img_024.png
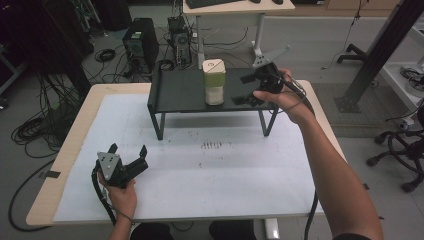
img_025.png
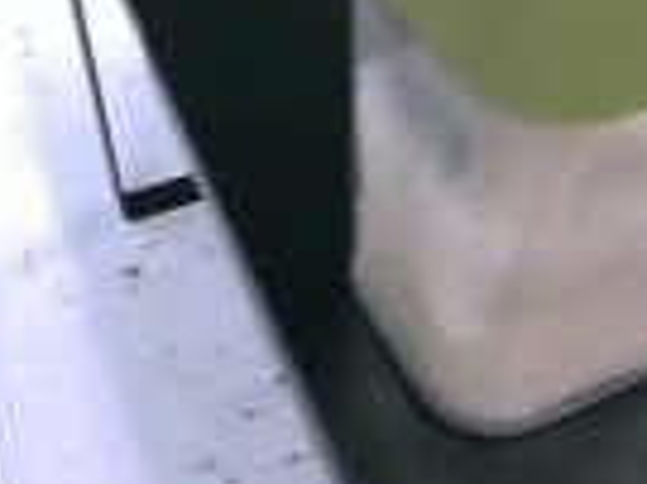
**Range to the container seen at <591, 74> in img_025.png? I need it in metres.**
The container seen at <591, 74> in img_025.png sits 0.129 m from the camera.

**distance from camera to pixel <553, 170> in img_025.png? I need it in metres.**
Seen from the camera, pixel <553, 170> in img_025.png lies at a depth of 0.139 m.

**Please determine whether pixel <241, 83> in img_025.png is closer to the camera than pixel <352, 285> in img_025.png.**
No.

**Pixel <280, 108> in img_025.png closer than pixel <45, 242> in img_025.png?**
Yes.

